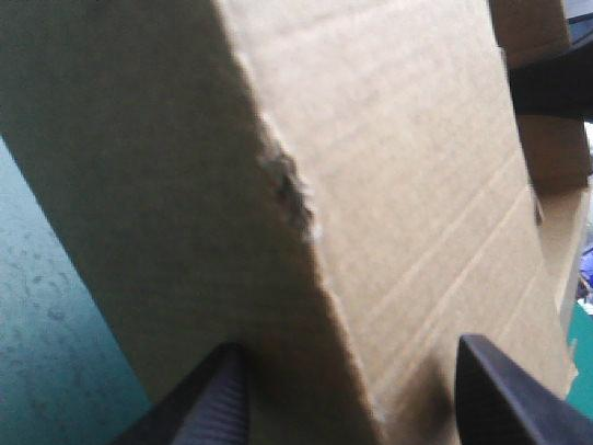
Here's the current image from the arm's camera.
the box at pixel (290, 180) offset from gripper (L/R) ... Left: 1.1 cm.
